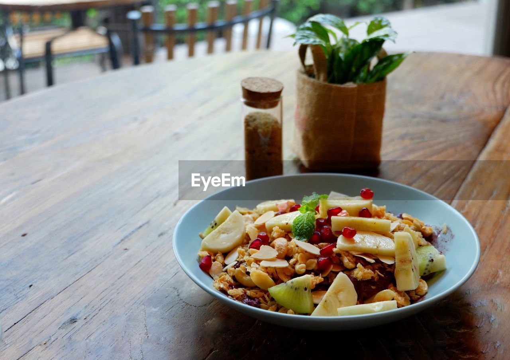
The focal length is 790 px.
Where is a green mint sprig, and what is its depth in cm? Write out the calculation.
Pixel: (306, 217)
Edges: (299, 239), (315, 192)
Span in pixels = √((315 − 299)² + (239 − 192)²) = 50 px
Actual span ≈ 3.6 cm
Depth = focal length × actual span ÷ span in pixels = 790 × 3.6 ÷ 50 = 56.9 cm
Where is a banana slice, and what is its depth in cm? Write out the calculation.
Pixel: (406, 262)
Edges: (402, 231), (408, 289)
Span in pixels = √((408 − 402)² + (289 − 231)²) = 58 px
Actual span ≈ 4.0 cm
Depth = focal length × actual span ÷ span in pixels = 790 × 4.0 ÷ 58 = 54.5 cm
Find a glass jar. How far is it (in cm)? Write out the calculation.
Pixel: (262, 126)
Edges: (261, 77), (263, 176)
Span in pixels = √((263 − 261)² + (176 − 77)²) = 99 px
Actual span ≈ 8.9 cm
Depth = focal length × actual span ÷ span in pixels = 790 × 8.9 ÷ 99 = 71.0 cm
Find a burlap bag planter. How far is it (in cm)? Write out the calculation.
Pixel: (338, 123)
Edges: (298, 70), (371, 166)
Span in pixels = √((371 − 298)² + (166 − 70)²) = 121 px
Actual span ≈ 11.1 cm
Depth = focal length × actual span ÷ span in pixels = 790 × 11.1 ÷ 121 = 72.5 cm
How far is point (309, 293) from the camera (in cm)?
52.7
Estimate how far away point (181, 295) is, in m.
0.573
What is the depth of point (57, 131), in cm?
82.9
